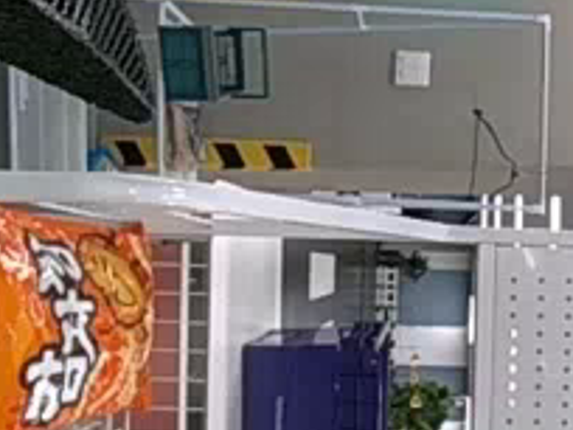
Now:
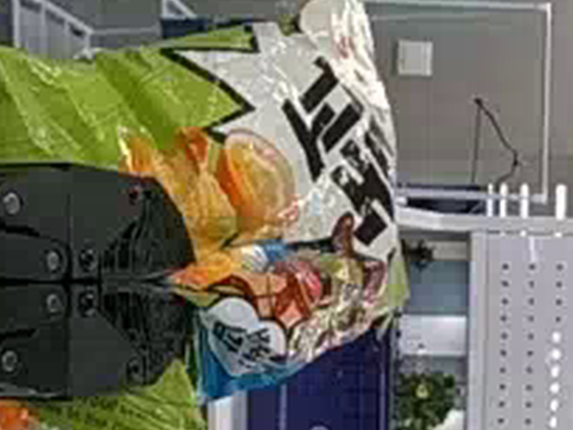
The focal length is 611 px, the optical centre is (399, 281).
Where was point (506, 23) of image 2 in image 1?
[505, 34]
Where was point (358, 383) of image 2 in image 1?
[355, 395]
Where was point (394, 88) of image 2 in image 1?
[392, 99]
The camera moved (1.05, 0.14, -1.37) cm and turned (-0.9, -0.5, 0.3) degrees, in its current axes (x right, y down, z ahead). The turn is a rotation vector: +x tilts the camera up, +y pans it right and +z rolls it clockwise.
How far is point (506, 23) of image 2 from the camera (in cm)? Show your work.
Same point in image 1: (505, 34)
Lens distortion: small
With the camera's turn undone = (505, 34) rotated by (0.9, 0.5, -0.3) degrees = (510, 22)
Shift in x = 510 − 506 = 4 px, too small to triangulate
Estimated depth ≈ 213.6 cm
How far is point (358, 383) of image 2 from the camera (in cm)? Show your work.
Same point in image 1: (355, 395)
Lens distortion: small
With the camera's turn undone = (355, 395) rotated by (0.9, 0.5, -0.3) degrees = (361, 385)
Shift in x = 361 − 358 = 3 px, too small to triangulate
Estimated depth ≈ 139.1 cm
